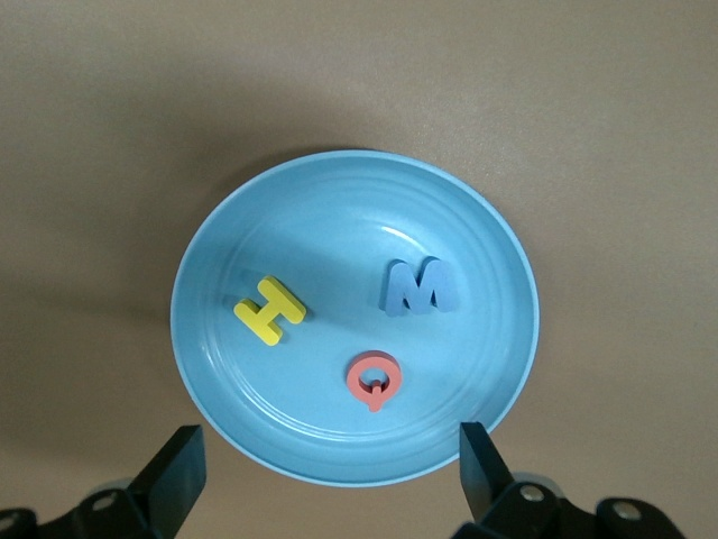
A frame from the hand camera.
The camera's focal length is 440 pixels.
**What distance is the surface at column 52, row 456 from the camera at?**
It's roughly 28.1 centimeters from the lens.

**What's the distance from my viewpoint to the surface at column 509, row 19?**
Maybe 21.2 centimeters.

**Of the two, the surface at column 530, row 65 and the surface at column 344, row 339, which is closest to the camera?**
Going with the surface at column 530, row 65.

**From the surface at column 509, row 19, how far is the surface at column 570, row 227?**
Close to 11.3 centimeters.

**i need the depth for the surface at column 570, row 227**
About 24.3 centimeters.

**depth of the surface at column 419, row 365**
Approximately 26.1 centimeters.

